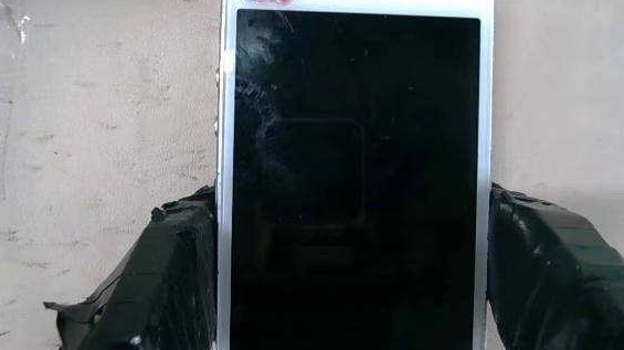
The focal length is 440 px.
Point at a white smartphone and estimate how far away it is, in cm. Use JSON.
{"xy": [356, 60], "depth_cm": 8.9}
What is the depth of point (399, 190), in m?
0.089
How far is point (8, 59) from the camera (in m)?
0.099
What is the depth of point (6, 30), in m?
0.100
